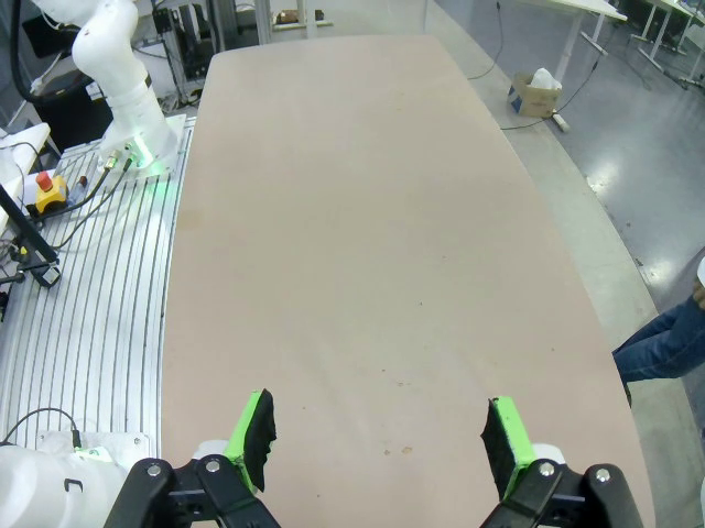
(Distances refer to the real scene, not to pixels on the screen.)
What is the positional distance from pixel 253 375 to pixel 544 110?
2602 millimetres

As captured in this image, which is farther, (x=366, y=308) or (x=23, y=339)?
(x=23, y=339)

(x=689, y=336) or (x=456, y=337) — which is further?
(x=689, y=336)

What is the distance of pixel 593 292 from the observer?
5.165 feet

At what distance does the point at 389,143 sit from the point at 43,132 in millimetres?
988

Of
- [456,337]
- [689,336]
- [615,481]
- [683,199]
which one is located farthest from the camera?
[683,199]

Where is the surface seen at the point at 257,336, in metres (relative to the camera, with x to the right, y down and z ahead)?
(-0.122, 0.078, 0.489)

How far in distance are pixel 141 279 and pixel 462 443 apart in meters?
0.64

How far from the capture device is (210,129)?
2.353ft

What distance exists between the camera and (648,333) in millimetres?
1053

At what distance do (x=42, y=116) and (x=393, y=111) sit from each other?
2341 millimetres

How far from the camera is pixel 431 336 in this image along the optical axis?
488 millimetres

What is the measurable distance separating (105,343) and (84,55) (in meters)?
0.55

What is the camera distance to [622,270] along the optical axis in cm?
164.0

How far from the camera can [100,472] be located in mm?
435

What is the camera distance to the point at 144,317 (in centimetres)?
65.5

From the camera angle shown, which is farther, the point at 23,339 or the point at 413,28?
the point at 413,28

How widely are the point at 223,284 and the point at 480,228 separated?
0.39 meters

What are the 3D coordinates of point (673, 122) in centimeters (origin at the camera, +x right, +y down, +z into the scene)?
(277.6, -132.5, 242.3)

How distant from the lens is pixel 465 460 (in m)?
0.41

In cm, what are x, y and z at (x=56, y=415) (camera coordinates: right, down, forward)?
(-54.6, 25.8, 54.8)

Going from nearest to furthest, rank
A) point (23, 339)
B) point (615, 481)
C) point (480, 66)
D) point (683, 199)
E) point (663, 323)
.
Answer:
point (615, 481)
point (23, 339)
point (663, 323)
point (683, 199)
point (480, 66)

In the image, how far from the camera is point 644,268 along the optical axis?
164.4cm
